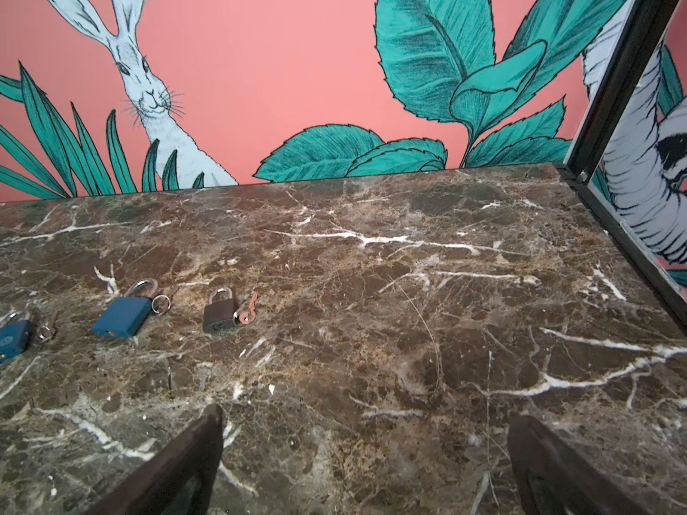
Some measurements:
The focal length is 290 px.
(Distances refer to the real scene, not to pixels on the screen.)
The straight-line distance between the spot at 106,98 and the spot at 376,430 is 58.3 cm.
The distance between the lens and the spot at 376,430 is 21.9 cm.
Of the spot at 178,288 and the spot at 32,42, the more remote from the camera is the spot at 32,42.
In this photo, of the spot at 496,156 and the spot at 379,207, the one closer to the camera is the spot at 379,207.
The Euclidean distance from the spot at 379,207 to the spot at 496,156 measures 23.2 cm.
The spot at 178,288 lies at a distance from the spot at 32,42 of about 39.5 cm.
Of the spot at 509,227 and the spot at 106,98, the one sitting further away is the spot at 106,98.
